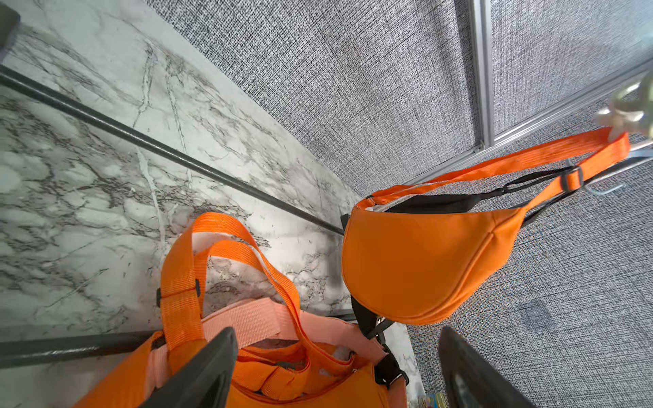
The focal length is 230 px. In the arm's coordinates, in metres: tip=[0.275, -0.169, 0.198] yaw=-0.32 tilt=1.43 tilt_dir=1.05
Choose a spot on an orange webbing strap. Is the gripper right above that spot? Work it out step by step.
Orange webbing strap: pixel (123, 390)
Spot straight below the gripper: (124, 400)
Error right in the picture ≈ -0.021 m
Error up in the picture ≈ -0.004 m
Picture right, in the arm's axes = (cos(yaw), sin(yaw)) = (cos(-0.32), sin(-0.32)) = (0.949, -0.315)
Picture up, in the arm's axes = (-sin(yaw), cos(yaw)) = (0.315, 0.949)
Move = error right × picture right + error up × picture up = -0.021 × (0.949, -0.315) + (-0.004) × (0.315, 0.949) = (-0.021, 0.003) m
New position = tip + move = (0.275, -0.169) + (-0.021, 0.003) = (0.254, -0.166) m
Distance to move = √((-0.021)² + 0.003²) = 0.021 m
Lined up (within 0.02 m)? 0.021 ≥ 0.02, so no
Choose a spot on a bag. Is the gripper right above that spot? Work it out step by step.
Bag: pixel (422, 251)
Spot straight below the gripper: (124, 400)
Error right in the picture ≈ 0.143 m
Error up in the picture ≈ 0.125 m
Picture right, in the arm's axes = (cos(yaw), sin(yaw)) = (cos(-0.32), sin(-0.32)) = (0.949, -0.315)
Picture up, in the arm's axes = (-sin(yaw), cos(yaw)) = (0.315, 0.949)
Move = error right × picture right + error up × picture up = 0.143 × (0.949, -0.315) + 0.125 × (0.315, 0.949) = (0.175, 0.074) m
New position = tip + move = (0.275, -0.169) + (0.175, 0.074) = (0.450, -0.095) m
Distance to move = √(0.175² + 0.074²) = 0.190 m
Lined up (within 0.02 m)? 0.190 ≥ 0.02, so no
